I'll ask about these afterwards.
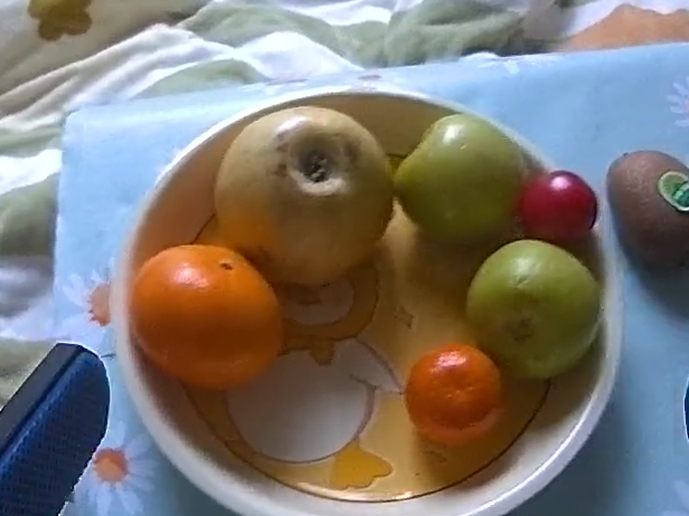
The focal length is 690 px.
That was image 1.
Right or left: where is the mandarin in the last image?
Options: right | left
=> right
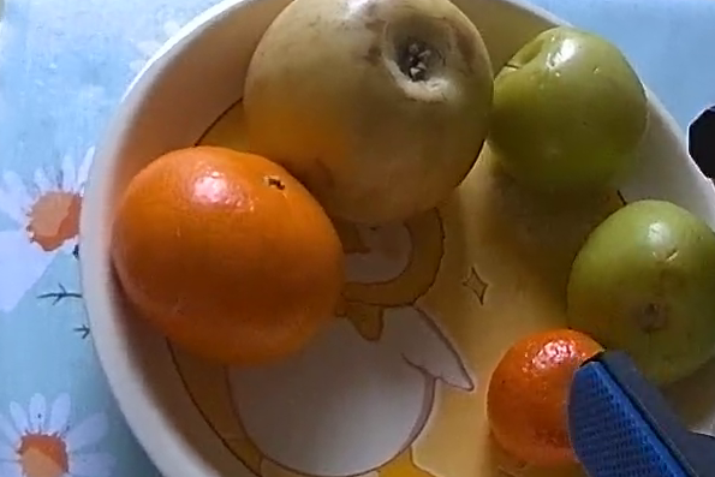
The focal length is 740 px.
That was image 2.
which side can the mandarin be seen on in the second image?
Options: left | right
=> left
